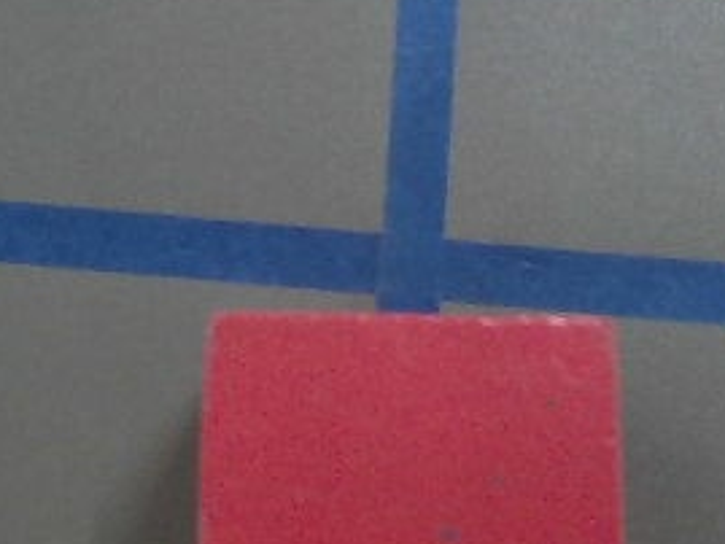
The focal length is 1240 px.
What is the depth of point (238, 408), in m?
0.154
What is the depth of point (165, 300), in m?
0.200
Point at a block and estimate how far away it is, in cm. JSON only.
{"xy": [411, 483], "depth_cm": 15.1}
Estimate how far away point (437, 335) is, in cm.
15.4
